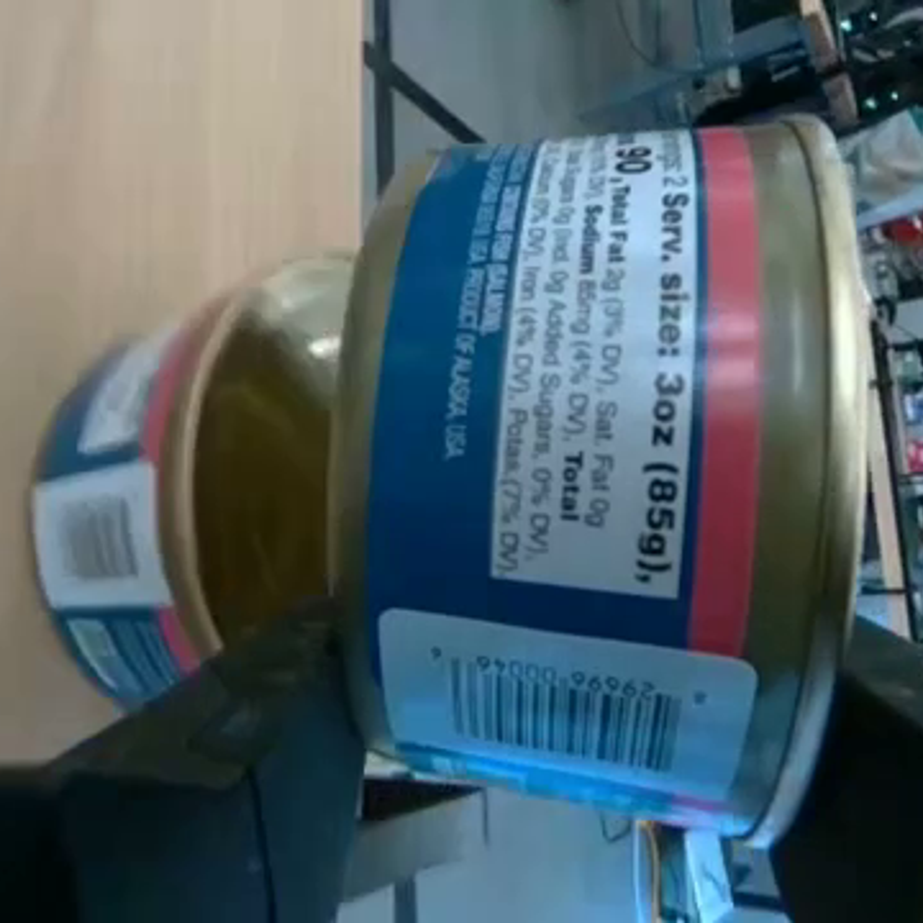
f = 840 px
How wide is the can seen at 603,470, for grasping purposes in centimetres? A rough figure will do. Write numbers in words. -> five centimetres
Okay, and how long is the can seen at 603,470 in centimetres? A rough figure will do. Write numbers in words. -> seven centimetres
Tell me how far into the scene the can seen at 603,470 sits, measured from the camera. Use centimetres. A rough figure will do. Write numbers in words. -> seven centimetres
